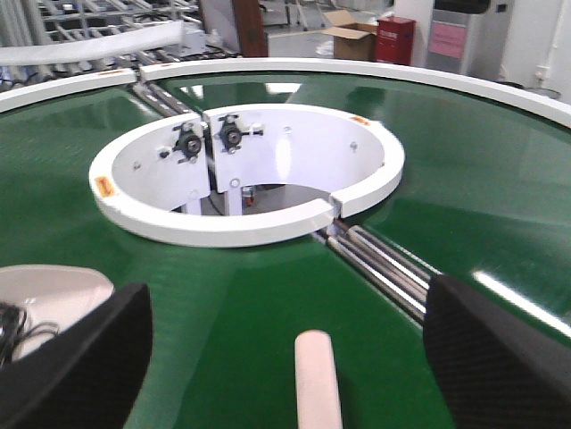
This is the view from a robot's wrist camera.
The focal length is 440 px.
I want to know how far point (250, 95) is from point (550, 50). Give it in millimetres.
2787
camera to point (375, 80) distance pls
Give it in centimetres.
152.3
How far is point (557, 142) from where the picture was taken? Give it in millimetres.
1046
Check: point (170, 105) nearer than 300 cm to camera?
Yes
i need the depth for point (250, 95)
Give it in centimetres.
140.9
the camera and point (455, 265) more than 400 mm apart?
Yes
